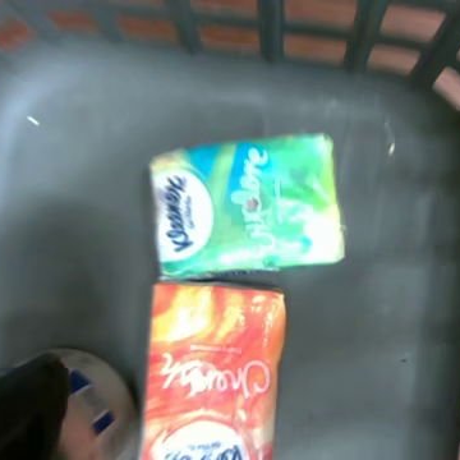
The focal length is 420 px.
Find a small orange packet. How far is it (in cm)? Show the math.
Position in the image: (216, 323)
Edges: (148, 369), (277, 379)
Apparent size = sqrt((277 - 148)^2 + (379 - 369)^2) = 129 px
Actual size ≈ 5.1 cm
Distance from the camera = focal length * actual size / apparent size = 420 * 5.1 / 129 = 16.6 cm
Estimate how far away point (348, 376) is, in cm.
18.6
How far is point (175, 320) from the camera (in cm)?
16.6
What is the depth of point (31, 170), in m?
0.198
